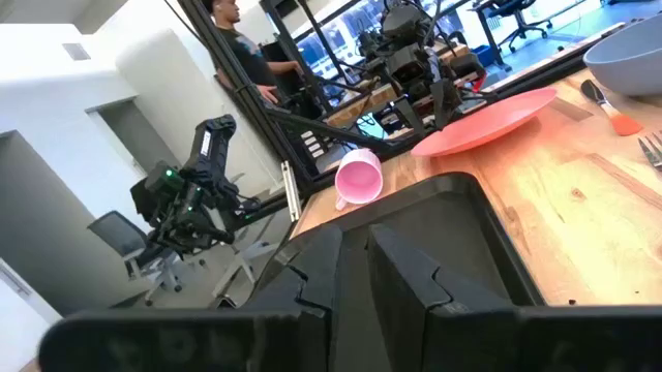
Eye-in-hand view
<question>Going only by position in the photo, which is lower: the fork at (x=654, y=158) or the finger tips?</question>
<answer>The finger tips</answer>
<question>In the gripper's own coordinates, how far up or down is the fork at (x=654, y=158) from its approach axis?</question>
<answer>37 millimetres down</answer>
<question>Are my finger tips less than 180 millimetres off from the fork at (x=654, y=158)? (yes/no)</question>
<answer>No</answer>
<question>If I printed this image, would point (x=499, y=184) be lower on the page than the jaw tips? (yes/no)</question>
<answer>No</answer>
